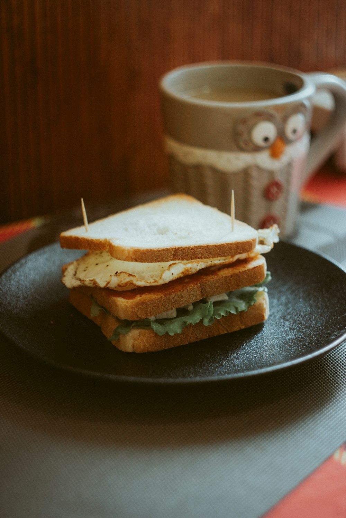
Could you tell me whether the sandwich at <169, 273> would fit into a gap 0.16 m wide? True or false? true
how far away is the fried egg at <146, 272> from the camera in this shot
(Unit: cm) 46.5 cm from the camera.
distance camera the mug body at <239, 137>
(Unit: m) It's roughly 0.569 m from the lens.
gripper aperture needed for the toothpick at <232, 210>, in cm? I'd say 0.2 cm.
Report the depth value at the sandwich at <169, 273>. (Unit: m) 0.452 m.
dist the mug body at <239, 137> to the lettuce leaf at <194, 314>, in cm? Around 16.4 cm.
